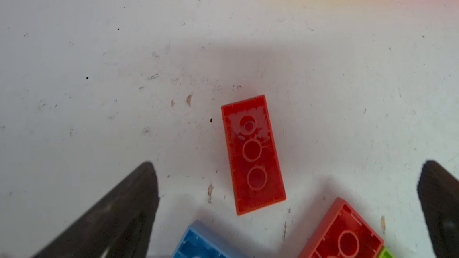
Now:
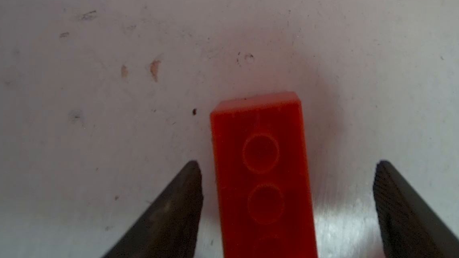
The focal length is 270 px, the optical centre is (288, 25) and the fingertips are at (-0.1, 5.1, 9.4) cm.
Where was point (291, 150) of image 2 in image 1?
[263, 122]
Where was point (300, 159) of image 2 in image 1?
[268, 126]
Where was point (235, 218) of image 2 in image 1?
[236, 161]
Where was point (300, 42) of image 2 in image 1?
[266, 76]
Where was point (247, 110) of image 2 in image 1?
[239, 103]
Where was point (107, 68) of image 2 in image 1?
[163, 103]
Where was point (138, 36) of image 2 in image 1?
[180, 84]
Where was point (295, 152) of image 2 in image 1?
[265, 123]
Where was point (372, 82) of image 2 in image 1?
[307, 92]
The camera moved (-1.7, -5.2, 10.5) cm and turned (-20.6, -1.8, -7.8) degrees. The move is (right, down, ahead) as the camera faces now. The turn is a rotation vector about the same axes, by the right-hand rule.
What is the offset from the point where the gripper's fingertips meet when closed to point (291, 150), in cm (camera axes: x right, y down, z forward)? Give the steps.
In image 1: (263, 122)
Lens distortion: small
With the camera's turn undone = (263, 122) rotated by (20.6, 1.8, 7.8) degrees = (267, 18)
Shift in y = 18 - 150 = -132 px
Pixels from centre = 18 - 25 = -7 px
Depth = (focal length * move down - pixels from centre * move ahead) / shift = (270 * (-5.2) - (-7) * 10.5) / (-132) = (-1404 - (-73.5)) / (-132) = -1330.5 / (-132) = 10.1 cm
Right of the camera: about 0.1 cm
Down from the camera: about 4.4 cm
Offset = (right, down, depth) - fingertips = (0.1, 4.4, 10.1) - (-0.1, 5.1, 9.4) = (0.2, -0.7, 0.7) cm
Would closing now pinch that exact spot? maybe
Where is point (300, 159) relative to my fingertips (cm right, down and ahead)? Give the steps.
In image 1: (268, 126)
Lens distortion: small
With the camera's turn undone = (268, 126) rotated by (20.6, 1.8, 7.8) degrees = (271, 22)
Shift in y = 22 - 159 = -137 px
Pixels from centre = 22 - 25 = -3 px
Depth = (focal length * move down - pixels from centre * move ahead) / shift = (270 * (-5.2) - (-3) * 10.5) / (-137) = (-1404 - (-31.5)) / (-137) = -1372.5 / (-137) = 10.0 cm
Right of the camera: about 0.4 cm
Down from the camera: about 4.7 cm
Offset = (right, down, depth) - fingertips = (0.4, 4.7, 10.0) - (-0.1, 5.1, 9.4) = (0.5, -0.4, 0.6) cm
Would closing now pinch that exact spot? maybe
